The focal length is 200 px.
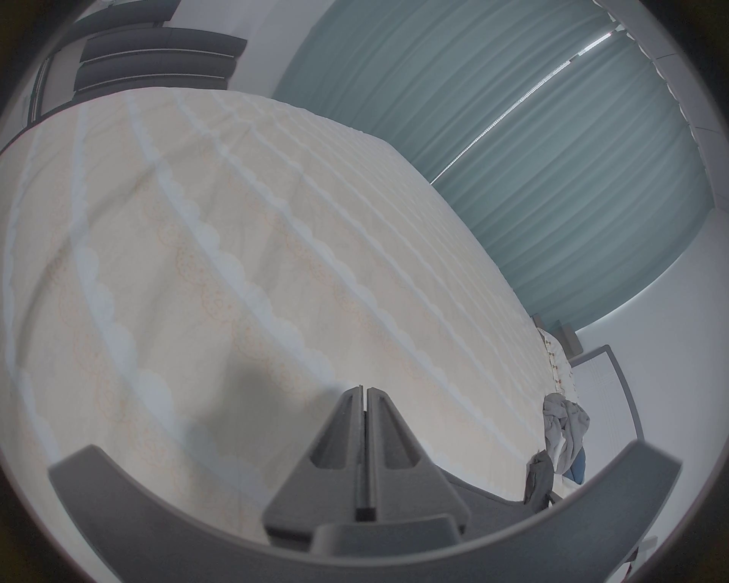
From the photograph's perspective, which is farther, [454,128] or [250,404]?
[454,128]

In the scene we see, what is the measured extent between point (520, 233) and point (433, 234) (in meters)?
1.18

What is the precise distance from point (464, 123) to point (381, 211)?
4.192ft

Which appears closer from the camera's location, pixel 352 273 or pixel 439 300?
pixel 352 273

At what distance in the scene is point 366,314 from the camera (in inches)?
6.59

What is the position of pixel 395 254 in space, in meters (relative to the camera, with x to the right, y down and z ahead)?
(0.041, -0.049, 0.250)

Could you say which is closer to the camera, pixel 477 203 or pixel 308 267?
pixel 308 267

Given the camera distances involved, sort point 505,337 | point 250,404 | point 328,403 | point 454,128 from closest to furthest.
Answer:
point 250,404, point 328,403, point 505,337, point 454,128

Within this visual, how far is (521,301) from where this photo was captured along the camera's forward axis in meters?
1.31

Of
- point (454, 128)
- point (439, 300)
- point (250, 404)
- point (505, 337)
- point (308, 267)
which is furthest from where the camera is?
point (454, 128)

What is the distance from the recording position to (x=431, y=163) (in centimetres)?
112.9

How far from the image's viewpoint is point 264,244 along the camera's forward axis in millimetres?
137

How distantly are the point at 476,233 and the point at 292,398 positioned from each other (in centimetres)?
147.9

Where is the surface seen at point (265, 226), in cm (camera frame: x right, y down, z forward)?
(-7.9, -5.3, 14.6)

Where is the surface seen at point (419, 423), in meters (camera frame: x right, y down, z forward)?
(0.047, 0.110, 0.143)

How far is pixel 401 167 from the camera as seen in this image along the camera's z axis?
67.7 cm

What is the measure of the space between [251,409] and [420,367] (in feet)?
0.47

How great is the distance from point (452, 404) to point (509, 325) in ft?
1.50

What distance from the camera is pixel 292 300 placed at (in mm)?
131

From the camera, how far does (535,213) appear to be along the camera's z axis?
3.247 ft

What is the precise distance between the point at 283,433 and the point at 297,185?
226mm

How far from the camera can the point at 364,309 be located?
16.9cm

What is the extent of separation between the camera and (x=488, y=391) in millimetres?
236
